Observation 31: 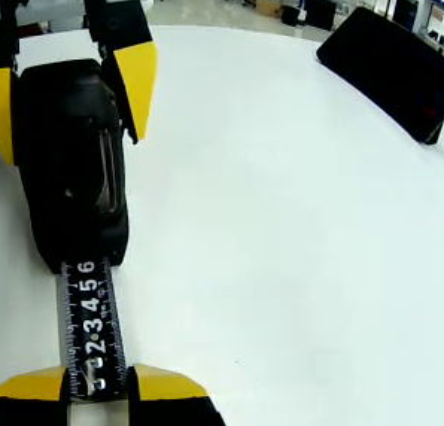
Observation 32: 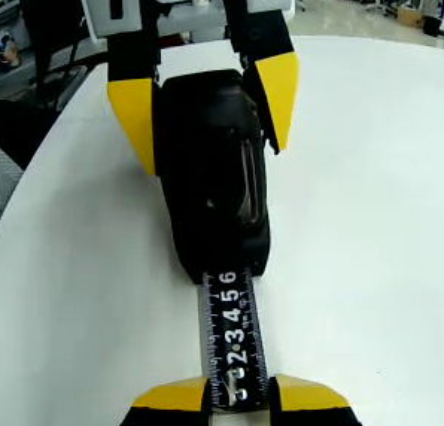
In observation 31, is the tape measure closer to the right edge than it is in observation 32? no
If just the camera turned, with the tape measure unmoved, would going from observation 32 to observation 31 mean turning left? no
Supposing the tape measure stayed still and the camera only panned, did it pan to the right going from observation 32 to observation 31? yes
